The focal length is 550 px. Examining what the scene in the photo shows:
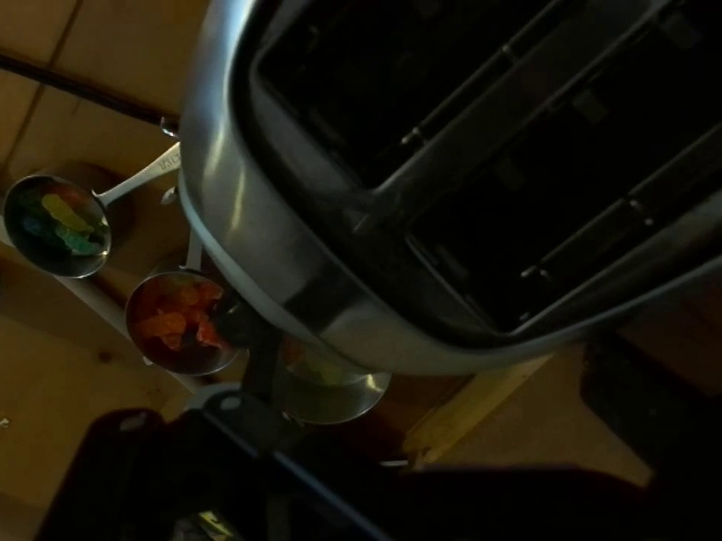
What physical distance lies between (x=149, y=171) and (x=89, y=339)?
152 millimetres

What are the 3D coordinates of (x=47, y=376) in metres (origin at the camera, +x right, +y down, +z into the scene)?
(-0.220, 0.074, 0.377)

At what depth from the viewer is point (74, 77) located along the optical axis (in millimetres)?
289

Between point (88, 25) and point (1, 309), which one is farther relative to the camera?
point (1, 309)

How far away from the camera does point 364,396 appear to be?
1.133ft

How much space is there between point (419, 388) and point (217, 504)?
27.2 centimetres

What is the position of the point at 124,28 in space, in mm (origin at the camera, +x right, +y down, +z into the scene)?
(-122, -125, 279)

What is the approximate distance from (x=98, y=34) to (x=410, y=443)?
31.9 cm

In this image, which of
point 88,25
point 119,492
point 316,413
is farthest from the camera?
point 316,413

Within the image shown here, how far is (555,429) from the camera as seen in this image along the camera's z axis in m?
0.35

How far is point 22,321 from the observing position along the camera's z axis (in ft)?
1.17

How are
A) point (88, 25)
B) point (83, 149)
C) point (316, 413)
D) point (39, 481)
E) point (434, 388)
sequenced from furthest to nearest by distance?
point (39, 481), point (434, 388), point (316, 413), point (83, 149), point (88, 25)

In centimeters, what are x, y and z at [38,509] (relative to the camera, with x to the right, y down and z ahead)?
(-26.4, 19.6, 43.7)

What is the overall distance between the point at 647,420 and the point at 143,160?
27.7 centimetres

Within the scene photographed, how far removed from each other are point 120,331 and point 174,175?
119 mm

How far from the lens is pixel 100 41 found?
28.1cm

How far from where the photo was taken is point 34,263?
30.7 cm

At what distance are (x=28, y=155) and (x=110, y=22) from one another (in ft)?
0.30

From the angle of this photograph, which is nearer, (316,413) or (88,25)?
(88,25)

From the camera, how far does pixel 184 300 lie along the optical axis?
33.0 cm

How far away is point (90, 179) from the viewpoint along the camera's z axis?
298 mm

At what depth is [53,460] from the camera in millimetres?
413

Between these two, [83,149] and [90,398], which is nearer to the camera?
[83,149]
